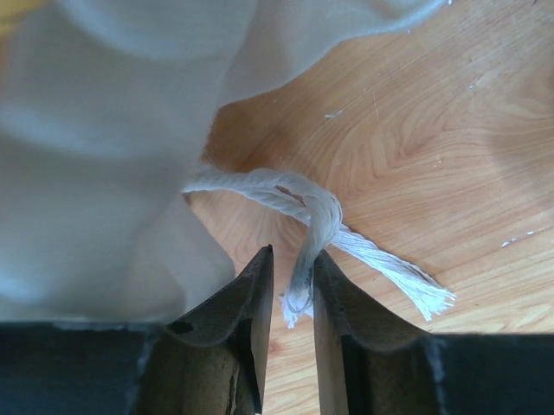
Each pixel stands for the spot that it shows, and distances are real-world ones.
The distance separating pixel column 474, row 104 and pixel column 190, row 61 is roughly 10.6 centimeters.
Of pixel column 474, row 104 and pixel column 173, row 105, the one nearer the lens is pixel column 474, row 104.
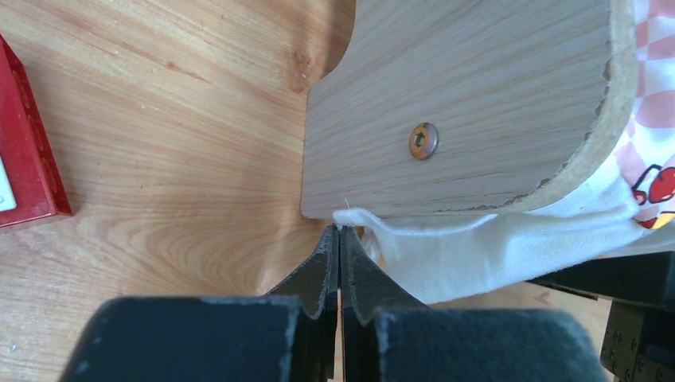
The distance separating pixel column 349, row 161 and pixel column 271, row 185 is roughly 5.2 centimeters.
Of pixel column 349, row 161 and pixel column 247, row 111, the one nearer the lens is pixel column 349, row 161.
